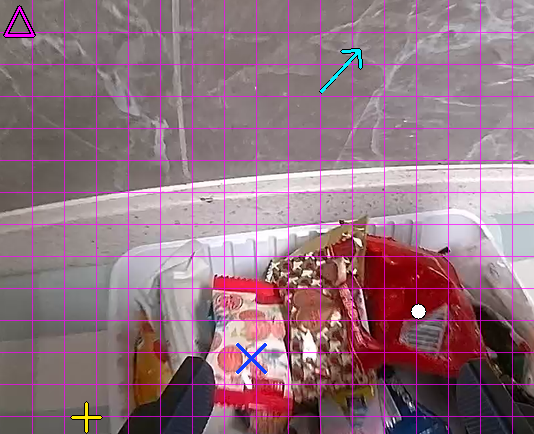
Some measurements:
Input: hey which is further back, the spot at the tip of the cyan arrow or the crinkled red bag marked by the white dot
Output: spot at the tip of the cyan arrow
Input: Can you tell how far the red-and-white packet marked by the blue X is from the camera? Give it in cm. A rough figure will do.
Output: 18
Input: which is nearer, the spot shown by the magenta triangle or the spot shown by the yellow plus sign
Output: spot shown by the magenta triangle
